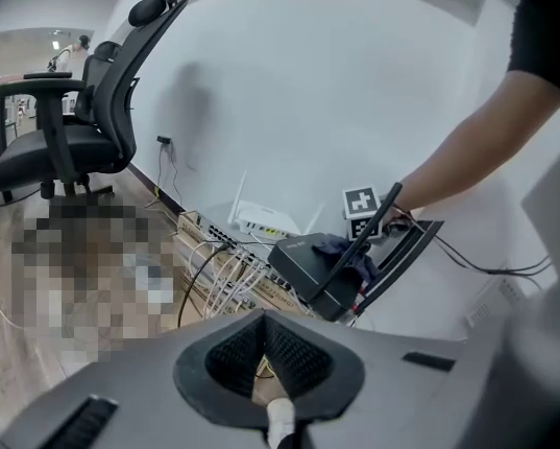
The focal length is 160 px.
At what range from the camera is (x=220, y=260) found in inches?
14.55

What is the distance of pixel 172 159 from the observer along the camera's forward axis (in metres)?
0.755

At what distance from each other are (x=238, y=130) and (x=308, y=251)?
53.0cm

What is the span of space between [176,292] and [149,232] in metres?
0.482

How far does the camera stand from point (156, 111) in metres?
0.715

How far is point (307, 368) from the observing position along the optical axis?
6.2cm

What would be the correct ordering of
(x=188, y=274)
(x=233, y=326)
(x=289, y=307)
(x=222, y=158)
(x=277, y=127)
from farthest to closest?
(x=222, y=158) > (x=277, y=127) > (x=188, y=274) > (x=289, y=307) > (x=233, y=326)

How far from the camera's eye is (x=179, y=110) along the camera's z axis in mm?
637

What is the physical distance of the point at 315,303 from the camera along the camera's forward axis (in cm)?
24.8

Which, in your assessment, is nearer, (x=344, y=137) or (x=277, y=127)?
(x=344, y=137)

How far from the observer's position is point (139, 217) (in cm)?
70.9

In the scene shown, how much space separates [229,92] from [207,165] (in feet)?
1.095

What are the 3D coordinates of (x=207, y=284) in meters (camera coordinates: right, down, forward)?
(-0.200, 0.167, 0.390)

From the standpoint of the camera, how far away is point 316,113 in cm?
43.9

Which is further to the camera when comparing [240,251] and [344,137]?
[344,137]

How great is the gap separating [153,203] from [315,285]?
1.135 m

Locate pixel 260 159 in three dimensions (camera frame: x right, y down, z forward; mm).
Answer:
(-70, -242, 557)

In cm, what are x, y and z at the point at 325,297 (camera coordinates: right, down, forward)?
(7.6, 11.6, 23.9)

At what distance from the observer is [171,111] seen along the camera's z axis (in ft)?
2.178

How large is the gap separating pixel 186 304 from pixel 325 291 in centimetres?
41.7

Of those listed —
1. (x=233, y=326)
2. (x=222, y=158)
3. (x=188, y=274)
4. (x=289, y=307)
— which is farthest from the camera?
(x=222, y=158)

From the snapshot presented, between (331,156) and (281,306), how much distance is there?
17.71 inches
